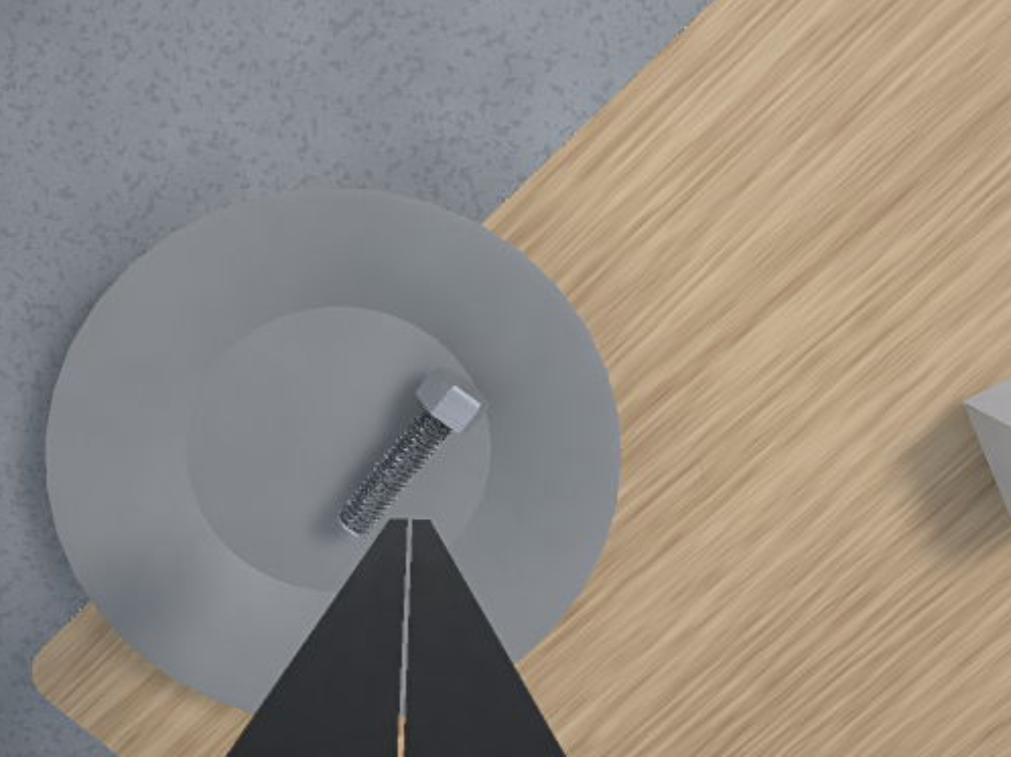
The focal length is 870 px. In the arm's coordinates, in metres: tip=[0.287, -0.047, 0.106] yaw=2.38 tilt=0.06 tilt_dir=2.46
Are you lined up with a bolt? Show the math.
Bolt: pixel (415, 447)
Where the gripper would land: (397, 383)
Gap right in the image: about 0.005 m
Gap up in the image: about -0.012 m
Image right, in the arm's axes = (cos(yaw), sin(yaw)) = (cos(2.38), sin(2.38)) = (-0.724, 0.690)
Image up, in the arm's axes = (-sin(yaw), cos(yaw)) = (-0.690, -0.724)
Move = gap right * image right + gap up * image up = 0.005 * (-0.724, 0.690) + (-0.012) * (-0.690, -0.724) = (0.005, 0.012) m
New position = tip + move = (0.287, -0.047) + (0.005, 0.012) = (0.292, -0.035) m
Distance to move = sqrt(0.005^2 + 0.012^2) = 0.013 m
Lined up (within 0.02 m)? 0.013 < 0.02, so yes
